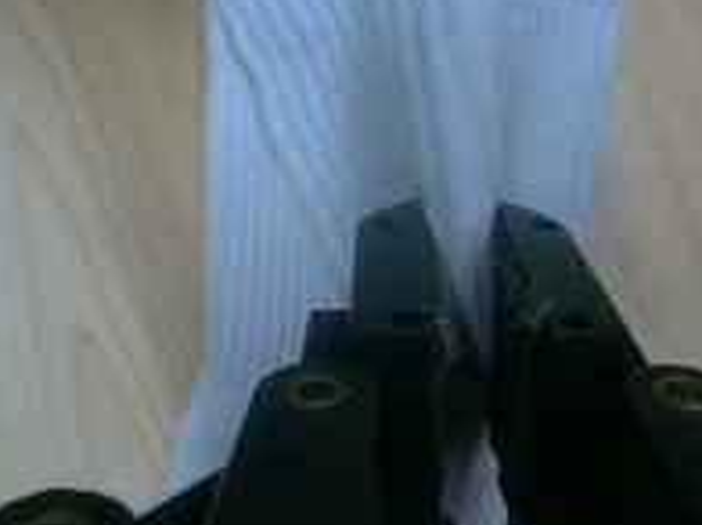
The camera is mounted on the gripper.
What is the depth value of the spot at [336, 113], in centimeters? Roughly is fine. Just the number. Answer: 11
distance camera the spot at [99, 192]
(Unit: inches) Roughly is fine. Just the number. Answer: 7
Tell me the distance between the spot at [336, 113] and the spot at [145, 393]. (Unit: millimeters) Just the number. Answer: 93
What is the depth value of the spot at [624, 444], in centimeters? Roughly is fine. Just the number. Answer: 7
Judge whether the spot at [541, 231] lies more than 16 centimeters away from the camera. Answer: no
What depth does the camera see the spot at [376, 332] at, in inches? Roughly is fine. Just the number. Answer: 3
